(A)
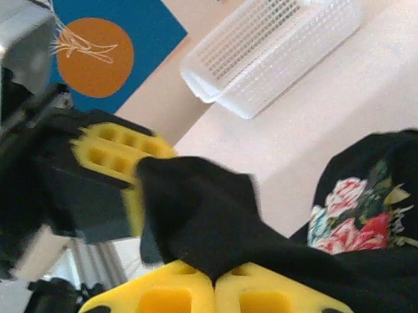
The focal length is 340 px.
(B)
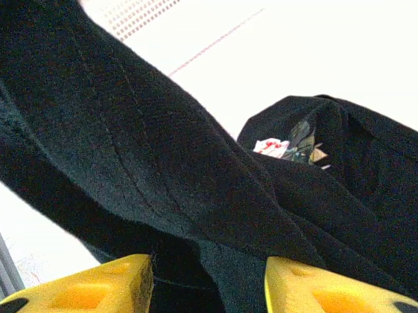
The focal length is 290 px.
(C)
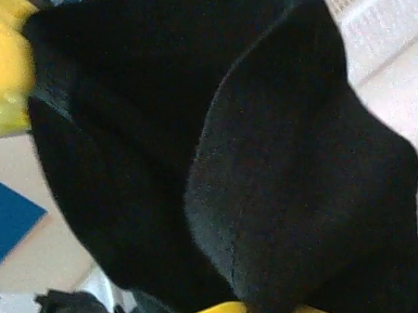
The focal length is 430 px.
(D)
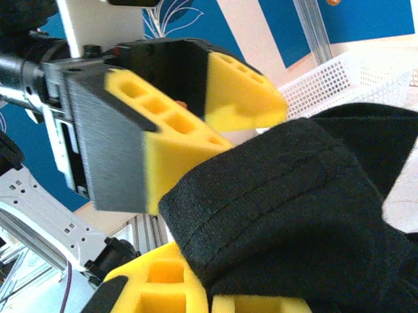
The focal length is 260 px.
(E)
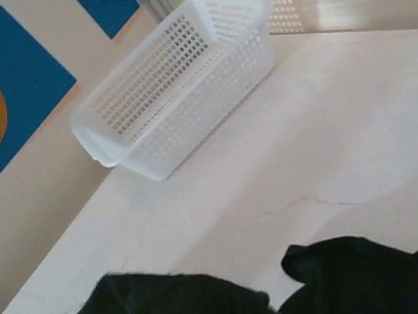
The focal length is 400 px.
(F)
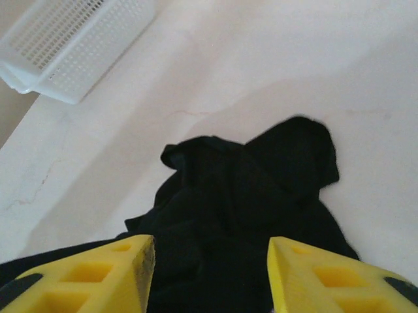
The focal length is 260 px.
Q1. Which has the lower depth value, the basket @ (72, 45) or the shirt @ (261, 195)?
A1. the shirt

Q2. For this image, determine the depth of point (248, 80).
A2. 40.7 centimeters

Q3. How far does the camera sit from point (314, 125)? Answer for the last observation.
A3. 31.5 centimeters

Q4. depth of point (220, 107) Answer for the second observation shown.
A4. 45.1 centimeters

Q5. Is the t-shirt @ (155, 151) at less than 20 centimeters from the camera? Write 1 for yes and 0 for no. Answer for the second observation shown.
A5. 1

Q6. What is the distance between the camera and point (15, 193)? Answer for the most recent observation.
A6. 49.9 centimeters

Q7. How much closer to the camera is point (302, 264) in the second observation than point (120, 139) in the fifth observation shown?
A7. 70.0 centimeters

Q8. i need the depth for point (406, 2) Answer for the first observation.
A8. 56.6 centimeters

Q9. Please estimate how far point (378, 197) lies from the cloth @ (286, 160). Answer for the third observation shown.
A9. 2.1 centimeters

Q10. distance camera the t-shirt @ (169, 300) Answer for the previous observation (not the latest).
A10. 7.7 centimeters

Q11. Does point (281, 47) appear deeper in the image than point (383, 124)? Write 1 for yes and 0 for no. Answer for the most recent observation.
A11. 1

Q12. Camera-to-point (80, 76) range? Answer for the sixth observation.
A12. 50.0 centimeters

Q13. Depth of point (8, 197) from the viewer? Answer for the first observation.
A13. 15.0 centimeters

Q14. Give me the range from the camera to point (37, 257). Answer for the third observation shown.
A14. 76.4 centimeters

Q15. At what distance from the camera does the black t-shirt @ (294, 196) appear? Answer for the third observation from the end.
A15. 6.0 centimeters

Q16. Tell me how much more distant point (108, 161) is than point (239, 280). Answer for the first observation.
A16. 9.3 centimeters

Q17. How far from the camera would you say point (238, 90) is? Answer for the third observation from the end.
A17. 16.3 centimeters

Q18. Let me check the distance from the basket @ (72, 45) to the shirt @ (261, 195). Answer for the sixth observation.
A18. 41.0 centimeters

